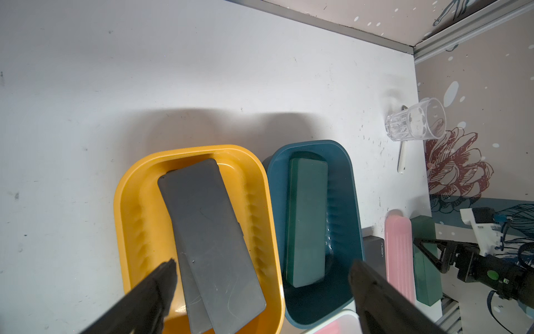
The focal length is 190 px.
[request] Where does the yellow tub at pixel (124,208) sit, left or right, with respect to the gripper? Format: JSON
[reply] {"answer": "left"}
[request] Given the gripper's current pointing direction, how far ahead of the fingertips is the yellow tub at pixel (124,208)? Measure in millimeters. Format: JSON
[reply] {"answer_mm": 86}
